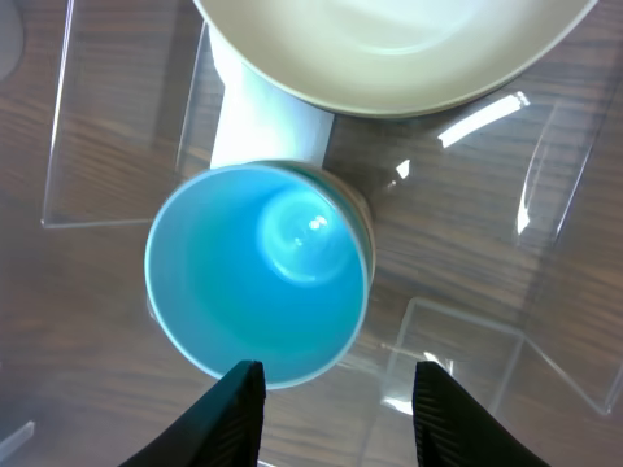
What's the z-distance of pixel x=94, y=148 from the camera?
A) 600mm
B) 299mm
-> B)
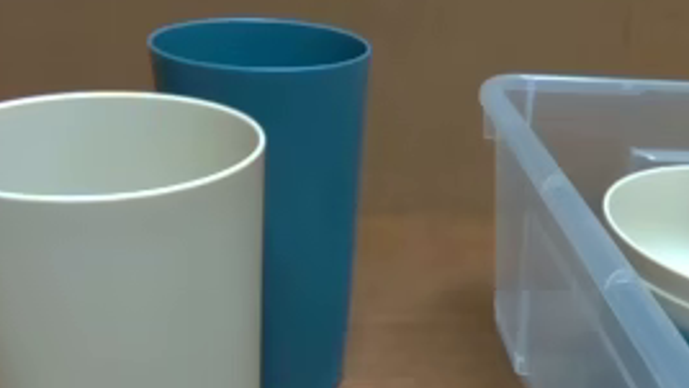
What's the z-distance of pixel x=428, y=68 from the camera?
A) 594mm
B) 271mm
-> A)
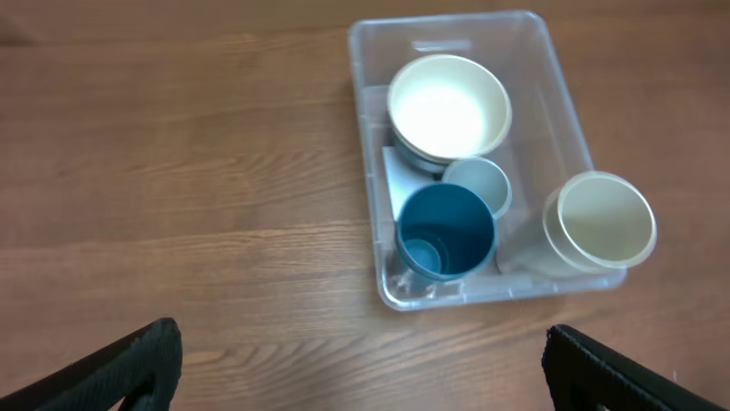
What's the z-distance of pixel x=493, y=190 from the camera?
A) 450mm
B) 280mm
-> A)
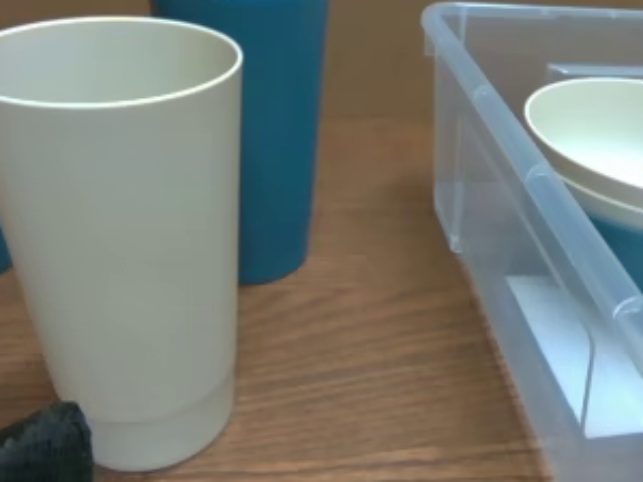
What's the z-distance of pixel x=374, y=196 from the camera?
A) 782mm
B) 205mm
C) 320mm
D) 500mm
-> D)
